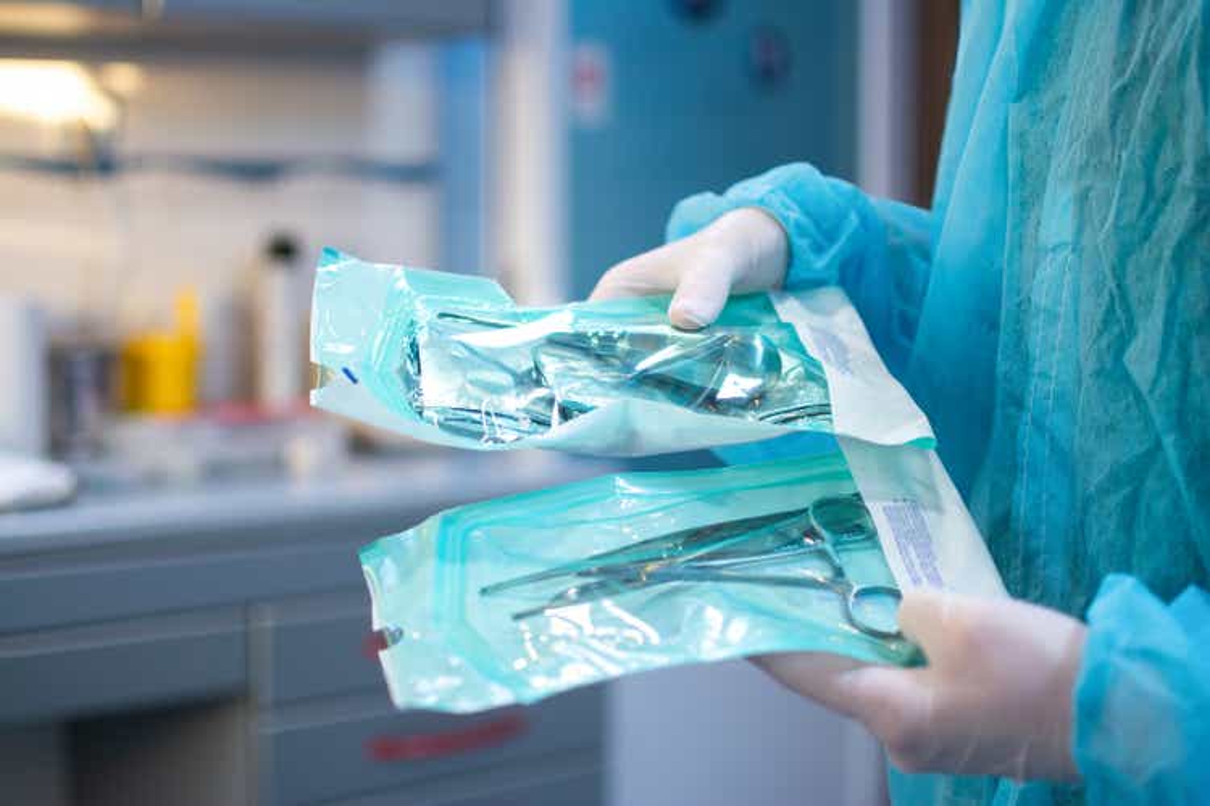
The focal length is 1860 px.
### What's the straight distance from the white latex glove at (962, 687) over to the packaged dental tool at (667, 576)?
About 13.8 cm.

### How wide is the packaged dental tool at (667, 576), for grasping purposes?
About 8.4 cm.

### What is the maximum extent of the packaged dental tool at (667, 576)?
About 26.5 cm.

### Can u tell how long the forceps at (733, 561) is
About 17.9 cm.

